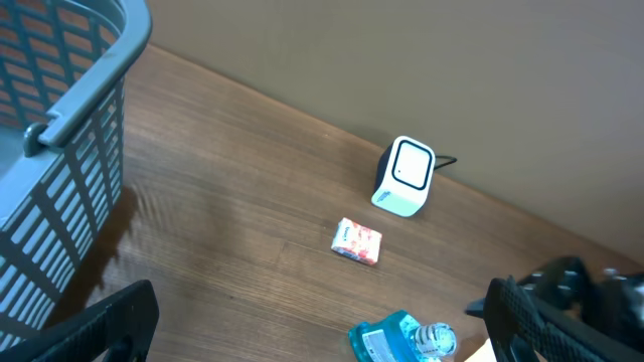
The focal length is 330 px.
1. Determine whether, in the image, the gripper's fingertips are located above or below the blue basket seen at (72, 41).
Below.
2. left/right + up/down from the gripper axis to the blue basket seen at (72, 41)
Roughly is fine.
Left 24 cm; up 6 cm.
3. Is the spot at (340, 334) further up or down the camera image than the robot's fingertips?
Down.
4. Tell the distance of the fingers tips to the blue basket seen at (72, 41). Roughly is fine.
About 36 cm.
